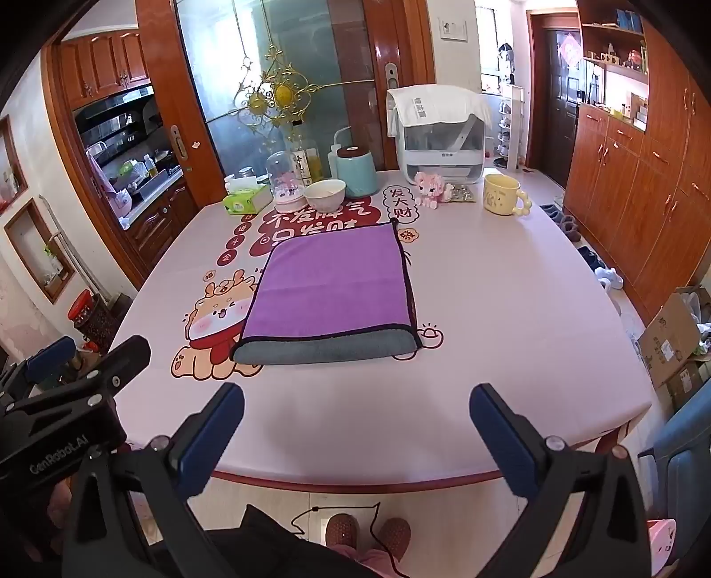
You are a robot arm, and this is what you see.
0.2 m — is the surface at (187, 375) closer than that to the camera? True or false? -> False.
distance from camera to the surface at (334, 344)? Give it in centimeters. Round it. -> 39 cm.
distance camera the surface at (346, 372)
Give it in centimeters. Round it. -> 38 cm.
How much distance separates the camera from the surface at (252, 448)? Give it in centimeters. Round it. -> 31 cm.
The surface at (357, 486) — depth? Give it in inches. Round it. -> 11 in.
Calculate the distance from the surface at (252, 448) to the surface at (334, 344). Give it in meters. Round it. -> 0.19 m.
